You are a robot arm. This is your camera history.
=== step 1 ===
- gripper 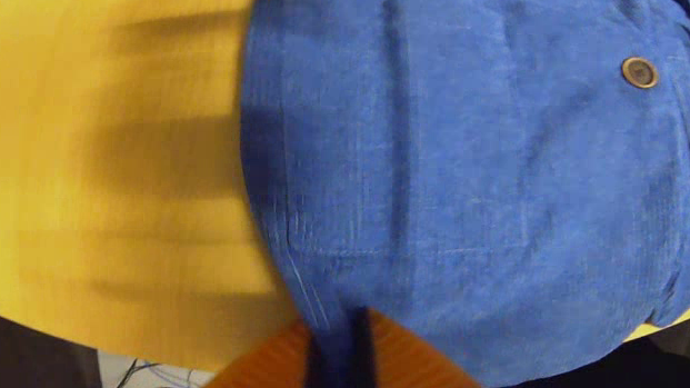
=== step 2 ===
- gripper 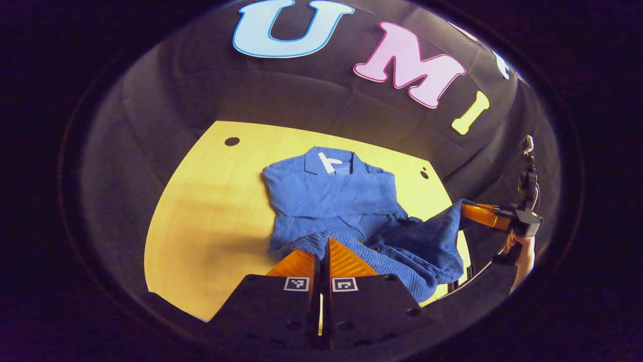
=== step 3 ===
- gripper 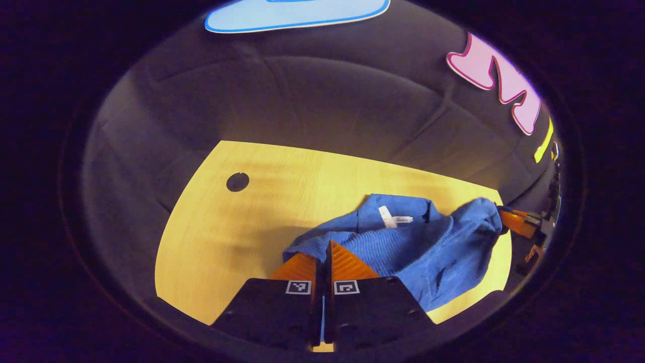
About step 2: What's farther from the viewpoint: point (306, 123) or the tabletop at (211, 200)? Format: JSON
{"value": "point (306, 123)"}
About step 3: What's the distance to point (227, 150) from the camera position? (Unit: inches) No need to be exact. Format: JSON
{"value_in": 15}
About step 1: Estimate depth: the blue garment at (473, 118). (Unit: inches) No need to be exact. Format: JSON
{"value_in": 5}
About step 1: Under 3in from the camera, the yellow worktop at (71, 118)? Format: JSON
{"value": false}
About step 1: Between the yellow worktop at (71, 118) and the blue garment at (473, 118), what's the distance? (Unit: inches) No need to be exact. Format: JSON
{"value_in": 8}
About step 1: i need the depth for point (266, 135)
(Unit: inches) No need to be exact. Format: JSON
{"value_in": 5}
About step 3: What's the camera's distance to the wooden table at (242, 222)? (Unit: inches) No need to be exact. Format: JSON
{"value_in": 12}
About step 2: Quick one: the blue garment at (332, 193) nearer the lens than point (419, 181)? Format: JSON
{"value": true}
